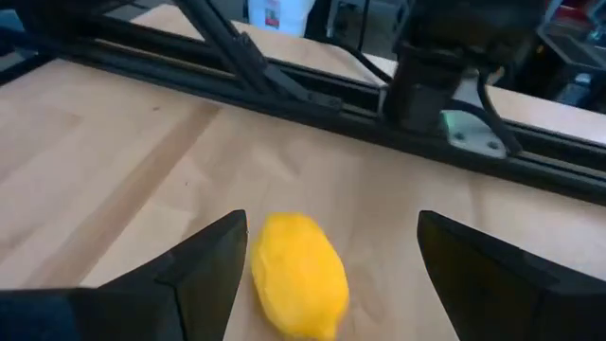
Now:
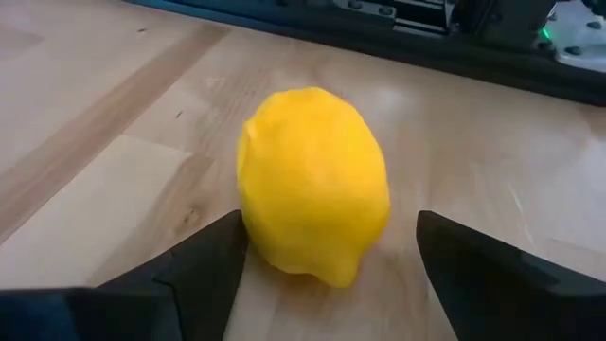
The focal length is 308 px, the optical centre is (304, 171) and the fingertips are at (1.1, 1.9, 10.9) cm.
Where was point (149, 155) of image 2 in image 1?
[169, 216]
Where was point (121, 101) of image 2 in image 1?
[146, 174]
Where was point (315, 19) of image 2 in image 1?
[285, 104]
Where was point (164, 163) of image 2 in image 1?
[179, 221]
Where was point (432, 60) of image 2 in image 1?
[367, 138]
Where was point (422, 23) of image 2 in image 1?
[362, 108]
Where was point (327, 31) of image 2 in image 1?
[293, 113]
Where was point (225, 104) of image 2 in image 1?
[220, 174]
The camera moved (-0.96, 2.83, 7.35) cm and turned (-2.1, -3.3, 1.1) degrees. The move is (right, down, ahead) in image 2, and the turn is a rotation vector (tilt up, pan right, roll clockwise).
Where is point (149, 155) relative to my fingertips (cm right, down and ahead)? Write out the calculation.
Same point in image 1: (169, 216)
Lens distortion: small
Without the rotation = (169, 216) rotated by (2.1, 3.3, -1.1) degrees = (191, 206)
Shift in y = 206 - 155 = 51 px
Pixels from centre = 206 - 171 = 35 px
Depth = (focal length * move down - pixels from centre * move ahead) / shift = (308 * 2.83 - 35 * 7.35) / 51 = (871.64 - 257.25) / 51 = 614.39 / 51 = 12.0 cm
Right of the camera = (x - centre x) * depth / focal length = (149 - 304) * 12.0 / 308 = -6.0 cm
Down from the camera = (y - centre y) * depth / focal length = (155 - 171) * 12.0 / 308 = -0.6 cm
From the fingertips = (right, down, depth) - fingertips = (-6.0, -0.6, 12.0) - (1.1, 1.9, 10.9) = (-7.1, -2.5, 1.1) cm
If I closed now, would that point be between the fingertips? no
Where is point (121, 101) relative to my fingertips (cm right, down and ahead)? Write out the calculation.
Same point in image 1: (146, 174)
Lens distortion: small
Without the rotation = (146, 174) rotated by (2.1, 3.3, -1.1) degrees = (168, 166)
Shift in y = 166 - 101 = 65 px
Pixels from centre = 166 - 171 = -5 px
Depth = (focal length * move down - pixels from centre * move ahead) / shift = (308 * 2.83 - (-5) * 7.35) / 65 = (871.64 - (-36.75)) / 65 = 908.39 / 65 = 14.0 cm
Right of the camera = (x - centre x) * depth / focal length = (121 - 304) * 14.0 / 308 = -8.3 cm
Down from the camera = (y - centre y) * depth / focal length = (101 - 171) * 14.0 / 308 = -3.2 cm
From the fingertips = (right, down, depth) - fingertips = (-8.3, -3.2, 14.0) - (1.1, 1.9, 10.9) = (-9.4, -5.1, 3.1) cm
If I closed now, would that point be between the fingertips? no
